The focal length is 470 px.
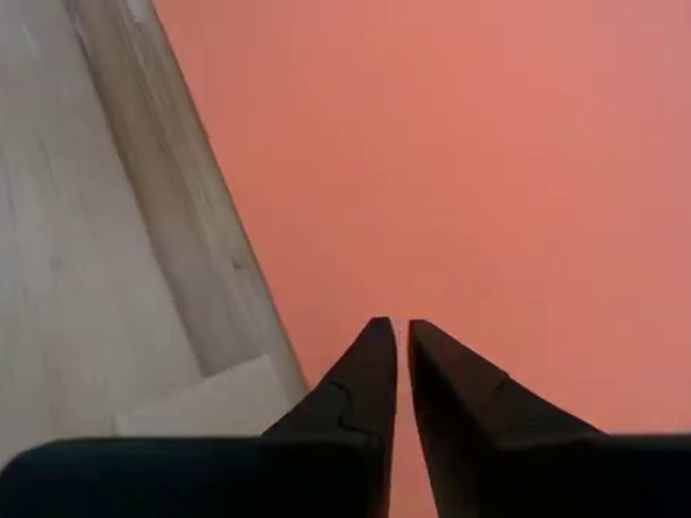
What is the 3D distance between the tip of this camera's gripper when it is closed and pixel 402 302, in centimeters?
4.3

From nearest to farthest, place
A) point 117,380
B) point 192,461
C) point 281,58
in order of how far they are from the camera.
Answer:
point 192,461
point 117,380
point 281,58

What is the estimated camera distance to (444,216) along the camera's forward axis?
6.47 inches

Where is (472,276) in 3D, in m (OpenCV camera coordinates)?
(0.044, 0.006, 0.160)

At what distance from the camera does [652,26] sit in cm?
21.8

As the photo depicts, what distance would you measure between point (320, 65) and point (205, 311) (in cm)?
9.7

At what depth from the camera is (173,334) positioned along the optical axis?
135 mm

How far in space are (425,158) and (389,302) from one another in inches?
2.19

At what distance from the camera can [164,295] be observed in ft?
0.451

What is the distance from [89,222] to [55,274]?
1.8 centimetres

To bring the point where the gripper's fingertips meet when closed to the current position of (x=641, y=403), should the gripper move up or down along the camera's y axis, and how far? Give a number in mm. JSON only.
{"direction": "down", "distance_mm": 32}

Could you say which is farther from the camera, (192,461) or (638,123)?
(638,123)

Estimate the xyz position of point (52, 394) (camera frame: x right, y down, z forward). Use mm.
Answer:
(-77, 36, 125)

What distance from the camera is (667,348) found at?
169mm

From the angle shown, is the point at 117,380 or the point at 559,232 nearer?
the point at 117,380

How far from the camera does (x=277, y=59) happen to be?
0.546 feet

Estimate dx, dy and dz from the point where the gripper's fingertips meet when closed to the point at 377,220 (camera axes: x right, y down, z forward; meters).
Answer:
(-0.003, -0.032, 0.049)

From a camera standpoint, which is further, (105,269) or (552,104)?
(552,104)

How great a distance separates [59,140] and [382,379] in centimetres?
13.1

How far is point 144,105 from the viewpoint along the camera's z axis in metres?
0.152

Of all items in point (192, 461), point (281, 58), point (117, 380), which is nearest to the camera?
point (192, 461)

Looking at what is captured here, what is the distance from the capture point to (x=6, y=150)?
142 millimetres

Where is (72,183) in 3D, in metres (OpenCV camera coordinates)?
(-0.082, -0.023, 0.143)

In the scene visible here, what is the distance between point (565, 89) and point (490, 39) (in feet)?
0.126

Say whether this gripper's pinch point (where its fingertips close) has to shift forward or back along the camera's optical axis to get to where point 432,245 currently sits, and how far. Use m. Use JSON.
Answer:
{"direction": "forward", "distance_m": 0.052}

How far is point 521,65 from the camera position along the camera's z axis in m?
0.192
